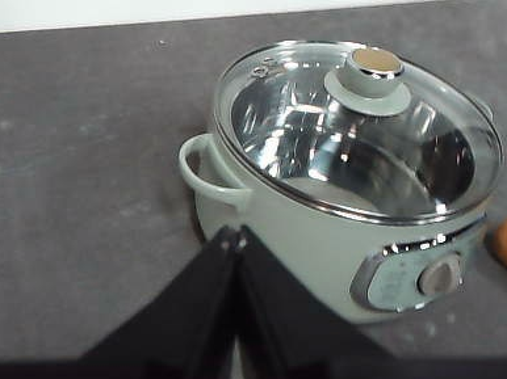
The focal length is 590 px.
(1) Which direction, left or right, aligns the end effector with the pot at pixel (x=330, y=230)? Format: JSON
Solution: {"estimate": "right"}
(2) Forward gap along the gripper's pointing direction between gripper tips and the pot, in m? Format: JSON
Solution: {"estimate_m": 0.244}
